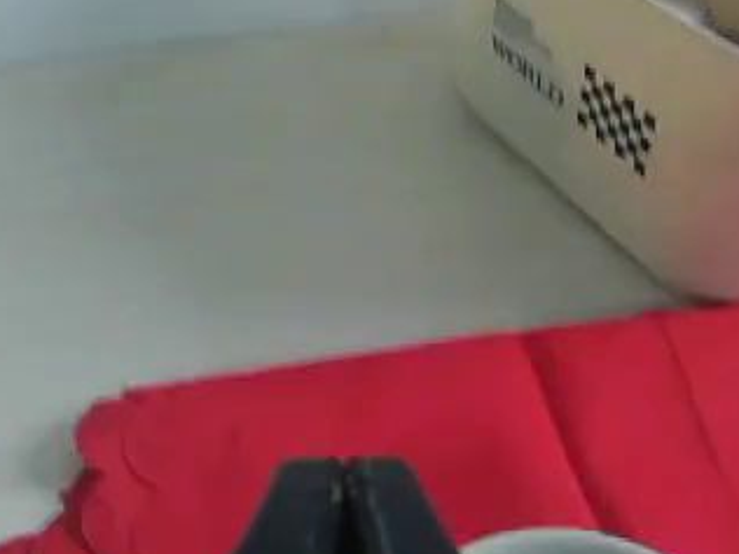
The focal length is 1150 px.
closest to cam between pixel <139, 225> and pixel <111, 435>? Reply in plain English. Looks like pixel <111, 435>.
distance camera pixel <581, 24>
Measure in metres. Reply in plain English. I'd estimate 0.482 meters.
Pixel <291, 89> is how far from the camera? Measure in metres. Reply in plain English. Estimated at 0.623 meters.
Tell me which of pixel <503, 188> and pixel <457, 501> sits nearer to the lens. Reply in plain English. Pixel <457, 501>, by the look of it.
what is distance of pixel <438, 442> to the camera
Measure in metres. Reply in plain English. The camera is 0.457 meters from pixel <438, 442>.
